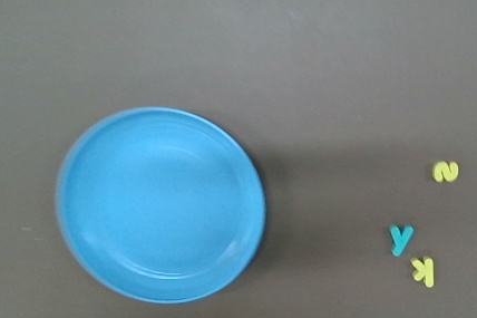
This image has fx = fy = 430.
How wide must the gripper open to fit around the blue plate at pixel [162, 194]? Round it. Approximately 20 centimetres
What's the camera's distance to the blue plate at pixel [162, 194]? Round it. Approximately 43 centimetres
